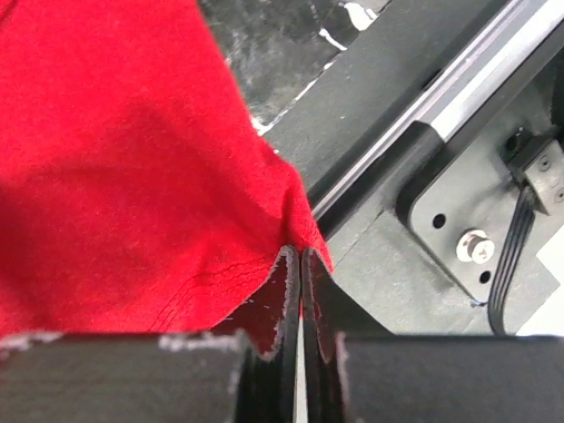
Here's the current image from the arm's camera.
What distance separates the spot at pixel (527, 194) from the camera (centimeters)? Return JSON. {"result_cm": 17}
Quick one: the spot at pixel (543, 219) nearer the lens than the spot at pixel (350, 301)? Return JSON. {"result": false}
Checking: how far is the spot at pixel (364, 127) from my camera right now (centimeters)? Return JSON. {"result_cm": 17}
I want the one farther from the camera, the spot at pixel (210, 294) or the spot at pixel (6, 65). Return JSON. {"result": "spot at pixel (210, 294)"}
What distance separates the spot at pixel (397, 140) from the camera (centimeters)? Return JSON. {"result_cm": 16}
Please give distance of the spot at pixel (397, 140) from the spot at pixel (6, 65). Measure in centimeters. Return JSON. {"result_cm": 13}
